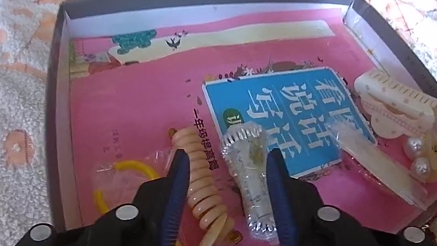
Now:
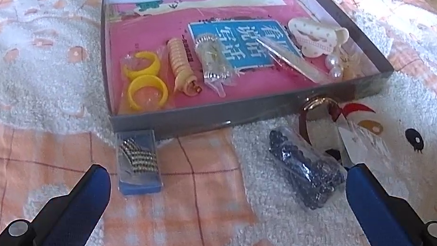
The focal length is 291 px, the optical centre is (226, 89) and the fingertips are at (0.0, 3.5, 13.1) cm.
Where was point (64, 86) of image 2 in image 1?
[4, 219]
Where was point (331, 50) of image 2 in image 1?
[419, 134]
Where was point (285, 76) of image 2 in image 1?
[360, 182]
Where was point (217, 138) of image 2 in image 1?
out of view
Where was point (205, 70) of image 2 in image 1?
[250, 208]
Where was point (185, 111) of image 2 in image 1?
out of view
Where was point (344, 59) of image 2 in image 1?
[436, 148]
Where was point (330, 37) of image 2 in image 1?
[424, 118]
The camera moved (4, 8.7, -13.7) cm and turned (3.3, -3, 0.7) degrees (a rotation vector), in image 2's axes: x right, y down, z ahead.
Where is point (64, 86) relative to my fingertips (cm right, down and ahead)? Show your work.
Same point in image 1: (4, 219)
Lens distortion: too large to triangulate
Depth by eye ≈ 25.6 cm
Right of the camera ≈ -16.0 cm
Down from the camera ≈ -0.3 cm
Offset = (right, down, depth) - fingertips = (-16.0, -0.3, 25.6) - (0.0, 3.5, 13.1) = (-16.0, -3.8, 12.5) cm
Between the fingers? no
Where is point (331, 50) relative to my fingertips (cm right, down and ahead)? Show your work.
Same point in image 1: (419, 134)
Lens distortion: too large to triangulate
Depth by eye ≈ 31.6 cm
Right of the camera ≈ 12.0 cm
Down from the camera ≈ -4.4 cm
Offset = (right, down, depth) - fingertips = (12.0, -4.4, 31.6) - (0.0, 3.5, 13.1) = (12.0, -7.9, 18.5) cm
Between the fingers? no
